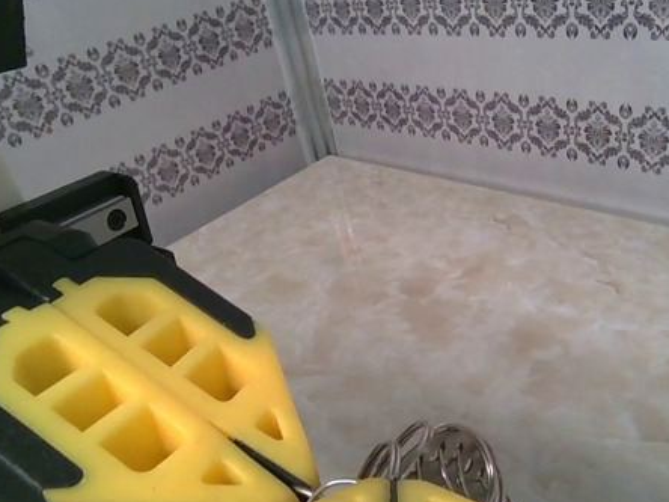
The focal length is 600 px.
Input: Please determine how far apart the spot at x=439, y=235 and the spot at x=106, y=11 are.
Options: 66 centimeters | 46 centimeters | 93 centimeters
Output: 46 centimeters
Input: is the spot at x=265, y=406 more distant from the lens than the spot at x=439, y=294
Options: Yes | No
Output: No
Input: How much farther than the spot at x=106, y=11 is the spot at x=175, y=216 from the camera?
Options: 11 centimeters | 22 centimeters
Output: 11 centimeters
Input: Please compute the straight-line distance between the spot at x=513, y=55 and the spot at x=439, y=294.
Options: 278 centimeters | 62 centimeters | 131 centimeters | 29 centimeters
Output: 29 centimeters
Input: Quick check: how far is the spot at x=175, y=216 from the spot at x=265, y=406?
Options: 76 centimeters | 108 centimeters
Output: 76 centimeters
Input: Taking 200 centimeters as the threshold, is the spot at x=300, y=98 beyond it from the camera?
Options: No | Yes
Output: No
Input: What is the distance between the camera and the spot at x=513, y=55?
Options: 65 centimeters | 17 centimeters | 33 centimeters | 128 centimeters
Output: 65 centimeters
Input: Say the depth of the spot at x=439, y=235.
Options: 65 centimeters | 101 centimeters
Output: 65 centimeters
